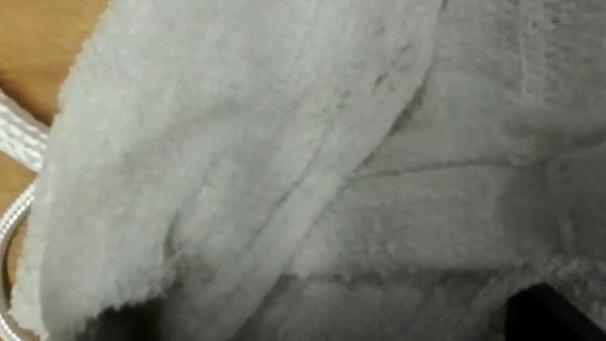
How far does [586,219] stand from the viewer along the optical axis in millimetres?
143

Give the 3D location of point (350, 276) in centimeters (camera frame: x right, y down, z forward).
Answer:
(1.0, 2.2, 14.6)

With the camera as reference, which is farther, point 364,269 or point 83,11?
point 83,11

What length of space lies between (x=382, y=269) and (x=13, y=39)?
0.13 m

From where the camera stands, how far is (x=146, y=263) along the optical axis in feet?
0.45

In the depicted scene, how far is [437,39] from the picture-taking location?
14.5cm

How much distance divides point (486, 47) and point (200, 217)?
2.61 inches

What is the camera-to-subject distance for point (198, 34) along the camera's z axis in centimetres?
14.2

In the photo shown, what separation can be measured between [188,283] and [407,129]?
0.06 metres

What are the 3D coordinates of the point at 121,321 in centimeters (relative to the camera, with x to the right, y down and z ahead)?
(-3.6, 3.0, 13.1)

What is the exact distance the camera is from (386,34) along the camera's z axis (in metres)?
0.14

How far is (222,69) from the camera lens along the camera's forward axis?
14.2cm

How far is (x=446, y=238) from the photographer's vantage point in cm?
14.4

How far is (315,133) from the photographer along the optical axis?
14.2cm

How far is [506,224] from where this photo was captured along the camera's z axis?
14.4 cm

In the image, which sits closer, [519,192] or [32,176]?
[519,192]

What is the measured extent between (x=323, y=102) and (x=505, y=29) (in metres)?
0.04

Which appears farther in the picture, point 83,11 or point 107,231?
point 83,11

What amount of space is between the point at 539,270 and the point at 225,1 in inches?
3.37

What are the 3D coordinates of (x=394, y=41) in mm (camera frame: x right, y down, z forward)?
(18, -25, 142)

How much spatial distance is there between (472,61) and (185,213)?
6.5 centimetres
